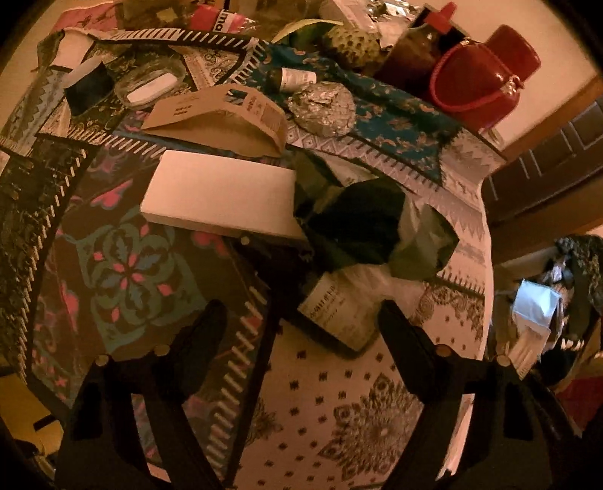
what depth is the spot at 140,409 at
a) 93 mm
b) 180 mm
a
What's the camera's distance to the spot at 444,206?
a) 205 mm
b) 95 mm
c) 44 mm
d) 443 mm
a
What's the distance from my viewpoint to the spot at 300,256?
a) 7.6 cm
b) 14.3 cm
b
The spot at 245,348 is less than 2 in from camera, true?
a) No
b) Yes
a
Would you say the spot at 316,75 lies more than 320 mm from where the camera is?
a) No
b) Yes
a
